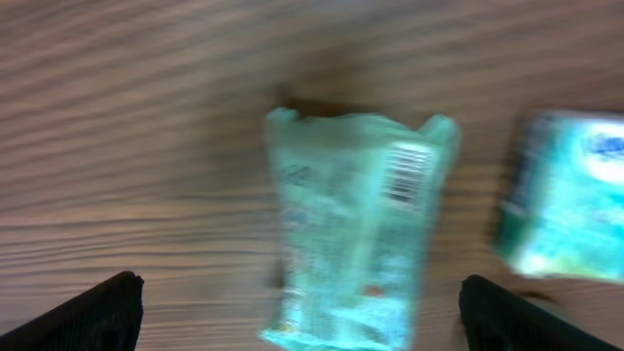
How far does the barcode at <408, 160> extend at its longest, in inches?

Approximately 1.0 in.

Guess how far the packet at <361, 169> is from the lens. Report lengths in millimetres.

The packet at <361, 169> sits about 137 mm away.

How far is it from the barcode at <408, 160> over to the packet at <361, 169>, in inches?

That's roughly 0.8 in.

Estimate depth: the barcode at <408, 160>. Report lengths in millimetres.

The camera is 137 mm from the barcode at <408, 160>.

